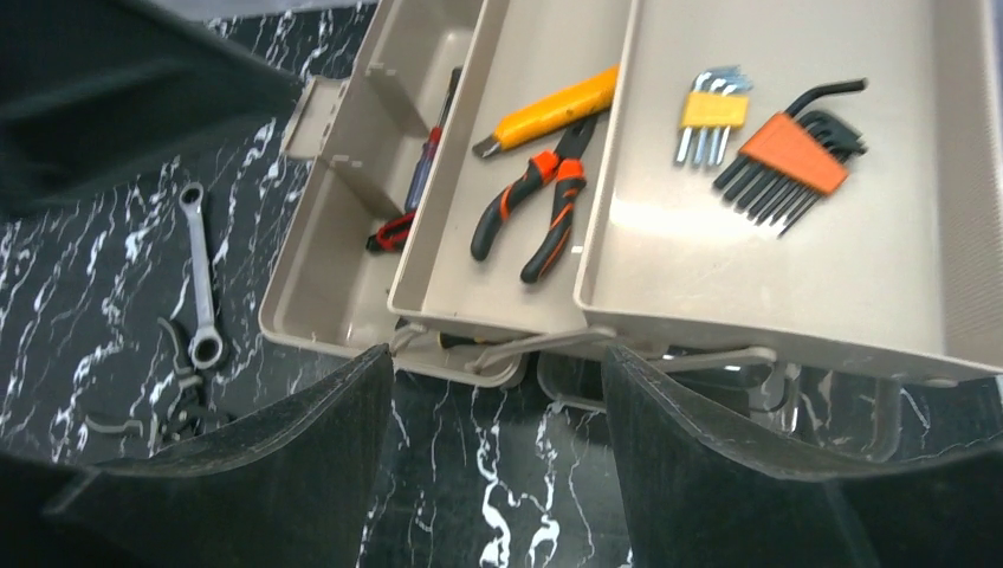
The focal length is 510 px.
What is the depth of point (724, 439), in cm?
7.9
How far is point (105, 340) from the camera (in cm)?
56.2
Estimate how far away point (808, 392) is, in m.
0.41
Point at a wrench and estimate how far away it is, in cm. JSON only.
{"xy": [207, 348], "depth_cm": 52.8}
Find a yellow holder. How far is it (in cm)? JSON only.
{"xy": [712, 109], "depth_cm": 28.6}
